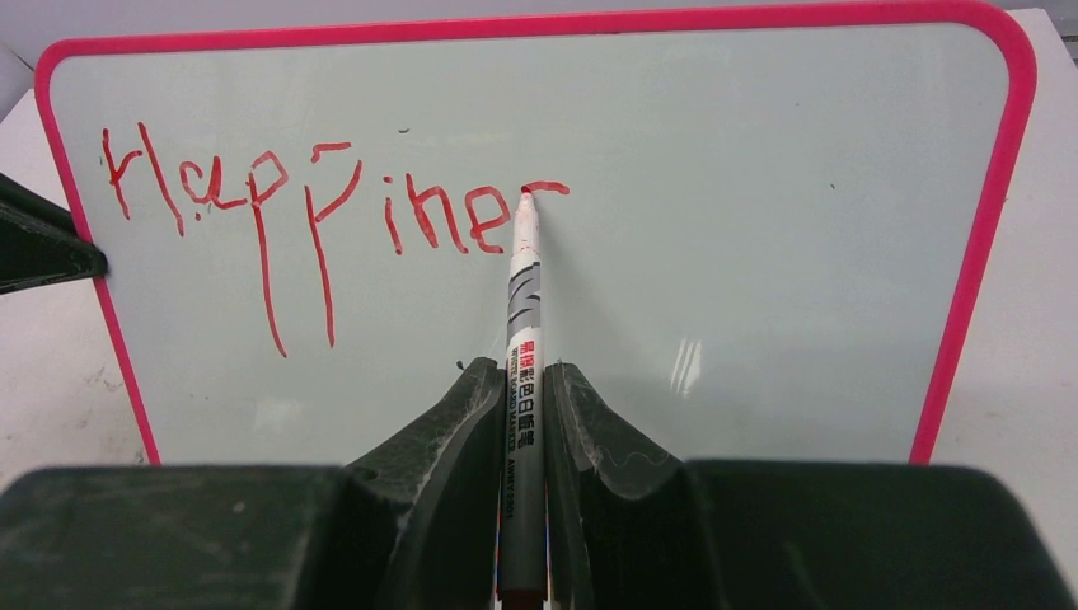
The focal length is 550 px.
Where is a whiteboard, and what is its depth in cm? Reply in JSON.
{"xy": [765, 151], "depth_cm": 17.4}
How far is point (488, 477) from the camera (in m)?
0.094
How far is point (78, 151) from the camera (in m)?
0.223
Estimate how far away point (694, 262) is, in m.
0.188
